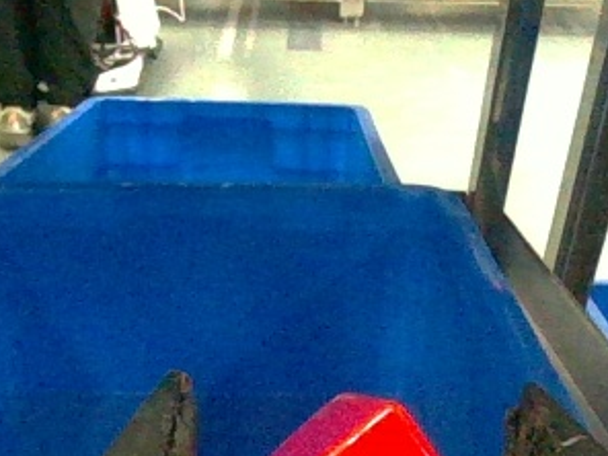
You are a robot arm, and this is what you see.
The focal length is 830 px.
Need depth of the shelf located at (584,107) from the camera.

Around 0.925 m.

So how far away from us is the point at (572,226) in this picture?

Around 0.922 m.

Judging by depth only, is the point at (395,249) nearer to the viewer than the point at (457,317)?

No.

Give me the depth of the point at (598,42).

Around 0.901 m.

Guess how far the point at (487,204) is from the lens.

Around 0.906 m.

